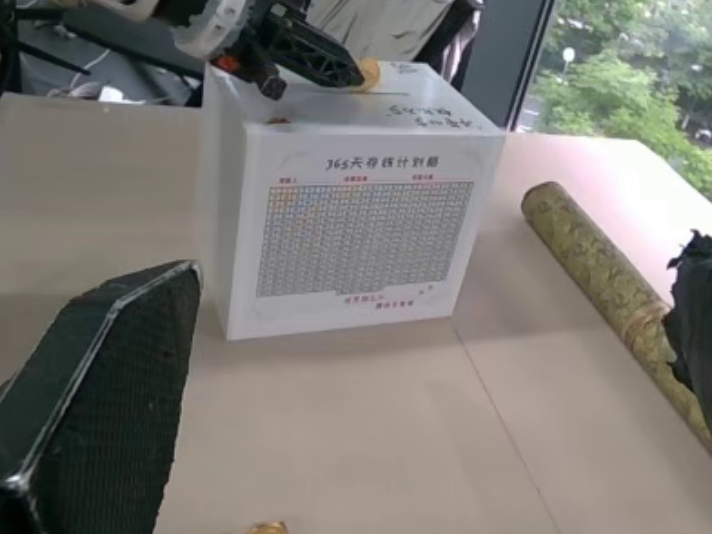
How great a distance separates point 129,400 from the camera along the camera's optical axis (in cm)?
7.7

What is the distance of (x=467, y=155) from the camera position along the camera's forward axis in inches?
16.74

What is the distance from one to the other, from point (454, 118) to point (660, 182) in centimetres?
43.1

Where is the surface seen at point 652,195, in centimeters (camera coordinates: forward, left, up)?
(72.8, -30.4, 7.4)

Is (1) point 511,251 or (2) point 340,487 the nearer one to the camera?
(2) point 340,487

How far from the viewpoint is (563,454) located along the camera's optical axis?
0.396 m

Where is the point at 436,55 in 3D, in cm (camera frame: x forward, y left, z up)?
(99.4, -11.3, 29.7)

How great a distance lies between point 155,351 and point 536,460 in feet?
1.127

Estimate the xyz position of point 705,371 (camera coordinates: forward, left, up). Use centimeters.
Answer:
(9.2, -4.5, -1.3)

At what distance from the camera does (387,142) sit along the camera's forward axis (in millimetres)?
400

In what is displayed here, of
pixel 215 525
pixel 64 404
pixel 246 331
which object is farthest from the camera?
pixel 246 331

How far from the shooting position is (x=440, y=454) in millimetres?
384

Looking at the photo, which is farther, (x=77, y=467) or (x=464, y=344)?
(x=464, y=344)

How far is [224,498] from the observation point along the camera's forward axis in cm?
34.3

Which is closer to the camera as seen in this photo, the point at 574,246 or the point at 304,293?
the point at 304,293

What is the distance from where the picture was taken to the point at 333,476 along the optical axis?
0.363 metres

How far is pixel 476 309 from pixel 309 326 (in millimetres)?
121

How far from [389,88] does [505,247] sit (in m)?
0.187

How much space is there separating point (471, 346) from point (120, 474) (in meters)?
0.400

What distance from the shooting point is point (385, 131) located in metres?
0.396

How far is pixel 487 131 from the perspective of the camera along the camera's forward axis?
422mm

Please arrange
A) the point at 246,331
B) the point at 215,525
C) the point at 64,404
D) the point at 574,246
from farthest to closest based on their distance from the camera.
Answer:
1. the point at 574,246
2. the point at 246,331
3. the point at 215,525
4. the point at 64,404

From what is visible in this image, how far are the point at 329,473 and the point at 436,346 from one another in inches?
4.90
